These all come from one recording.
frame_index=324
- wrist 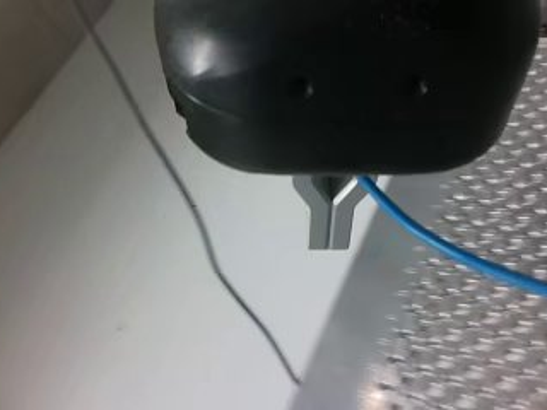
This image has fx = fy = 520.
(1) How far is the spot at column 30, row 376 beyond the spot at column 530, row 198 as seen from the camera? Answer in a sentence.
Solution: My estimate is 107 cm.
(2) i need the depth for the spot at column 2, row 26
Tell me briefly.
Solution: 211 cm from the camera.
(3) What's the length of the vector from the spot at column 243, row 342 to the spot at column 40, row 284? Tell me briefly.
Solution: Around 78 cm.
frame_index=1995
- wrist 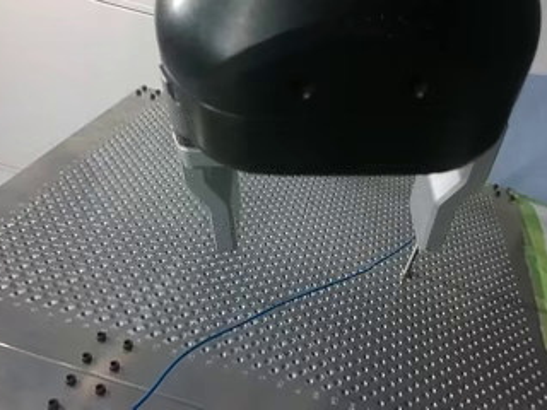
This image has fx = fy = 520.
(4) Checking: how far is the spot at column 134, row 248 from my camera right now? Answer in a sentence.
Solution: It's about 69 cm away.
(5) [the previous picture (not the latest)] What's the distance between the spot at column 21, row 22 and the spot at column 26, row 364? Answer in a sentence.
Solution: I get 142 cm.
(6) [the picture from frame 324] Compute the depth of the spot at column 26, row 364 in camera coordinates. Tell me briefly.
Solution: Somewhere near 148 cm.
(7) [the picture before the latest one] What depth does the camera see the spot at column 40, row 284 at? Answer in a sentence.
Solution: The camera is 165 cm from the spot at column 40, row 284.
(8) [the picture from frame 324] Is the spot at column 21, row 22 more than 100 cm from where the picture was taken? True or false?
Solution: true
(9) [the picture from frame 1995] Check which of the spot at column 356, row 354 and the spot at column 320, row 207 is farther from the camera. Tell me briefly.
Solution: The spot at column 320, row 207, I'd say.
